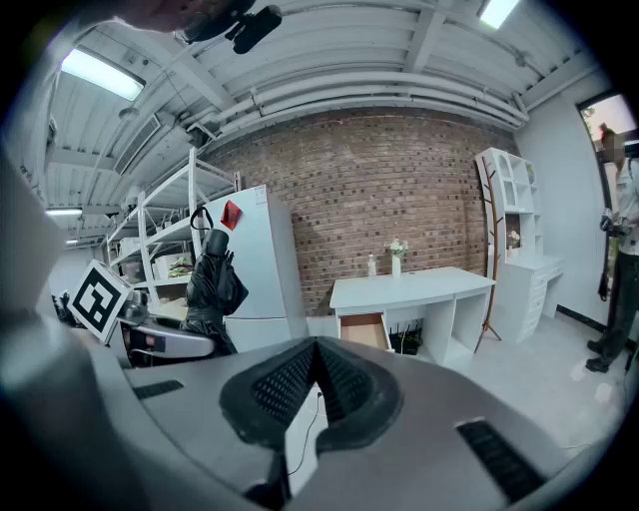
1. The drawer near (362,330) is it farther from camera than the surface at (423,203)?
no
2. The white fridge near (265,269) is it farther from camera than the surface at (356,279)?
no
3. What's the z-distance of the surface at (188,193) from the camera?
approximately 107.0 centimeters
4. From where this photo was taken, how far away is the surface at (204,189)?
approximately 119.2 centimeters
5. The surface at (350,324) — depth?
approximately 98.7 centimeters
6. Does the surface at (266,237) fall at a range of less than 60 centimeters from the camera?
no
